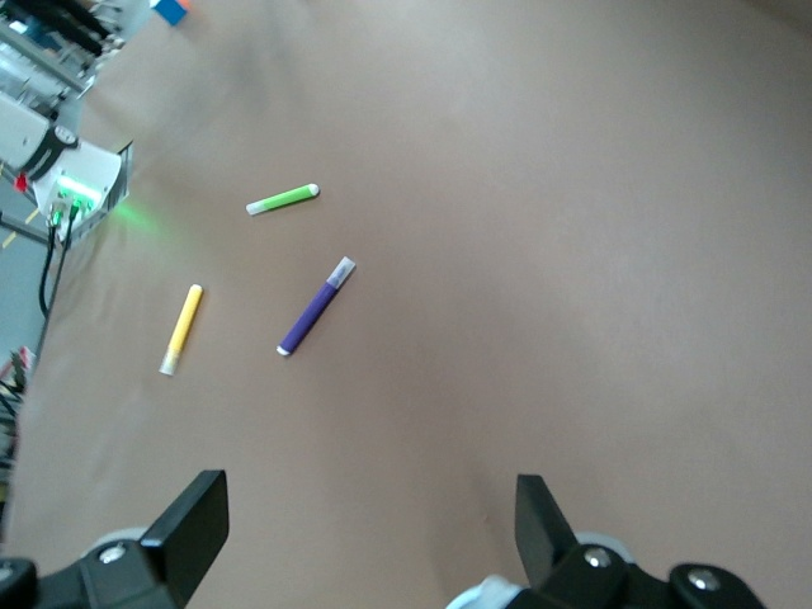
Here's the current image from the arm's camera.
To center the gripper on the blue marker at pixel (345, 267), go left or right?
left

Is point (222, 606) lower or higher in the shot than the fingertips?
lower

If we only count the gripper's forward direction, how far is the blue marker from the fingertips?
396 mm

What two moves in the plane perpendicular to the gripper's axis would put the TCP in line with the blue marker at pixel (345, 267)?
left by 56 mm; up by 59 mm

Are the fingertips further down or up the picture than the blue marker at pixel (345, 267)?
down

